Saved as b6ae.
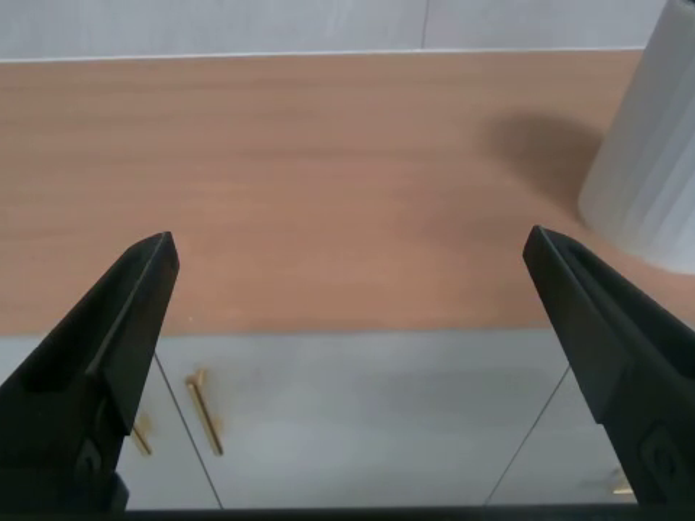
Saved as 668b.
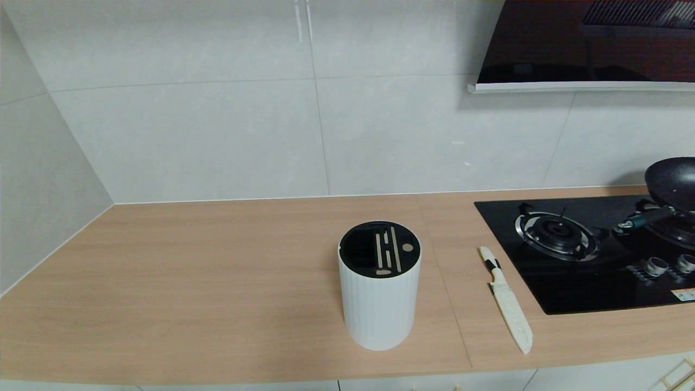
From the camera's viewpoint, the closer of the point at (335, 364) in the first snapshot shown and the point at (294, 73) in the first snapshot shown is the point at (335, 364) in the first snapshot shown.
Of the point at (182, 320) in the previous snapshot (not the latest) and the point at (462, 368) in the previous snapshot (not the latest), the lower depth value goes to the point at (182, 320) in the previous snapshot (not the latest).
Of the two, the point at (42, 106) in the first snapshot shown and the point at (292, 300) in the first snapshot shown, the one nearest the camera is the point at (292, 300) in the first snapshot shown.
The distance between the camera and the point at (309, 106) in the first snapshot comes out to 24.9 inches.
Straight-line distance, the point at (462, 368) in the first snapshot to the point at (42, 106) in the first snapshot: 25.5 inches.
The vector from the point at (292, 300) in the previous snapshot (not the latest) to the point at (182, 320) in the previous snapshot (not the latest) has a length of 3.5 inches.
